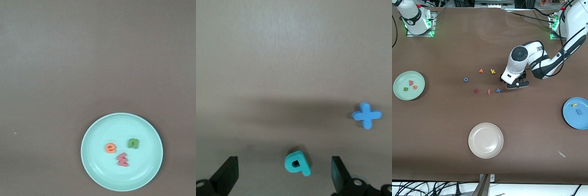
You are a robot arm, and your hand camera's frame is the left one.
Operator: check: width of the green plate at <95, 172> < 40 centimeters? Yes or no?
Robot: Yes
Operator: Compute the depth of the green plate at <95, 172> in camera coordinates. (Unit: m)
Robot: 0.587
